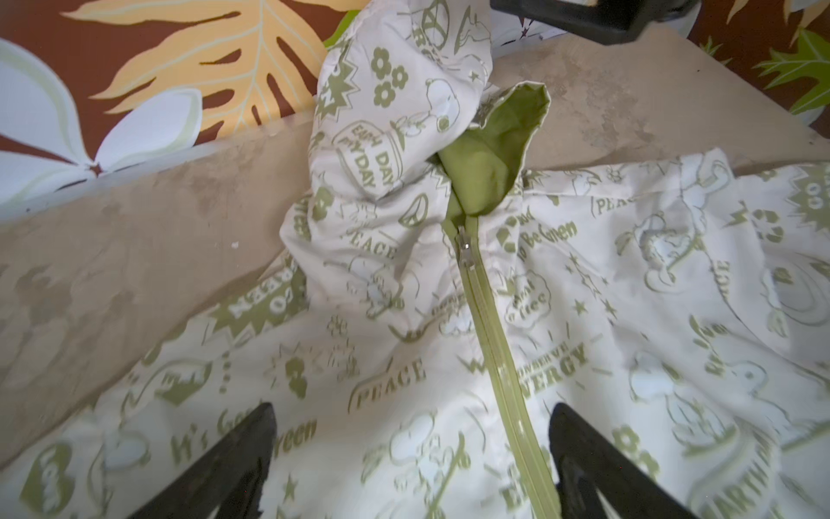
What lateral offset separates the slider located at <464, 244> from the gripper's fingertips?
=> 3.7 cm right
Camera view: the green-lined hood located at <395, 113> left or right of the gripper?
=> left
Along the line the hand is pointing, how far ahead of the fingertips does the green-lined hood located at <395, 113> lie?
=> around 15.5 cm
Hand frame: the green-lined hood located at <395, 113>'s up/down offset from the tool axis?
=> 8.0 cm up
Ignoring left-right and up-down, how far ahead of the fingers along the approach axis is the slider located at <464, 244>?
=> around 13.0 cm
